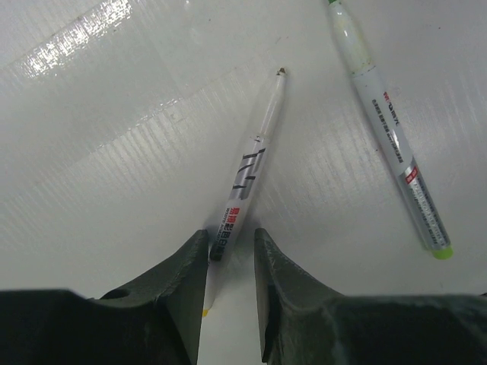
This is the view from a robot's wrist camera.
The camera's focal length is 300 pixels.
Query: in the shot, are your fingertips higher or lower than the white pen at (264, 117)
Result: lower
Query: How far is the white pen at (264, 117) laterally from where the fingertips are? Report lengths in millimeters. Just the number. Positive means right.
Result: +16
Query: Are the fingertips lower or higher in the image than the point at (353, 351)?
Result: higher
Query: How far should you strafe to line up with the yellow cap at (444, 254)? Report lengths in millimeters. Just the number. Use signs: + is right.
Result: +104
